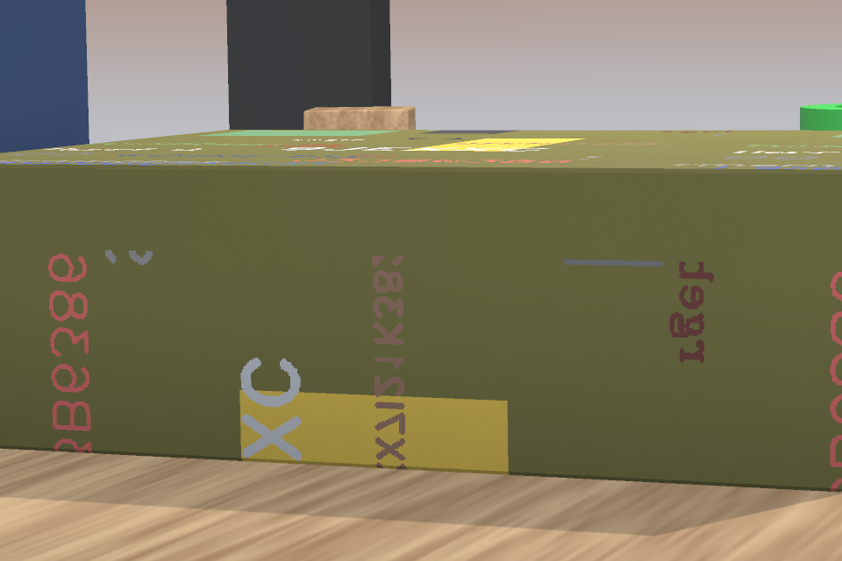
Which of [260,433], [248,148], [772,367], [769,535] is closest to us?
[769,535]

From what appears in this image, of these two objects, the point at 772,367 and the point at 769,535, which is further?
the point at 772,367

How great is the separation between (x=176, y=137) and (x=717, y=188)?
8.08 inches

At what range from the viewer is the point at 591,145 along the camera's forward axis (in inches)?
22.15

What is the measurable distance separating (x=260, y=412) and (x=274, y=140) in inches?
4.72

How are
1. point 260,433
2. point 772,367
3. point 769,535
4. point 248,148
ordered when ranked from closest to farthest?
point 769,535 → point 772,367 → point 260,433 → point 248,148

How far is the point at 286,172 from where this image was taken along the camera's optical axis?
500 millimetres

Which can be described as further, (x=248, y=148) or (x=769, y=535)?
(x=248, y=148)

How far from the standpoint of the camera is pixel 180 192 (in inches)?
20.02

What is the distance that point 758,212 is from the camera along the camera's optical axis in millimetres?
467

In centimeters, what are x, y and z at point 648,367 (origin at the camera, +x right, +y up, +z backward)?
(4.2, -1.6, -47.7)

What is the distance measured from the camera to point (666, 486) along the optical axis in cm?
47.7

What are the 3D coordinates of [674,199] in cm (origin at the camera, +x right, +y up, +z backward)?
(4.7, 1.5, -47.2)

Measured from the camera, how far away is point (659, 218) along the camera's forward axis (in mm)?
474

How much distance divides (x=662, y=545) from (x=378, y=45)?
9.488 ft

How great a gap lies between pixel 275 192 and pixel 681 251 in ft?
0.27

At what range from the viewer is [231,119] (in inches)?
131.95

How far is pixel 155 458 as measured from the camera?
20.31 inches

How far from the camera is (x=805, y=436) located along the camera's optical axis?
468 millimetres

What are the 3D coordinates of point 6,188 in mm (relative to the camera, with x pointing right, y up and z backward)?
(-84, 19, -523)

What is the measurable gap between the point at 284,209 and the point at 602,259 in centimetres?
6.5

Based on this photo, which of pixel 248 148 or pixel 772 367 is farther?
pixel 248 148

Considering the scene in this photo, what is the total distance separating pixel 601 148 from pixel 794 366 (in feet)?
0.32
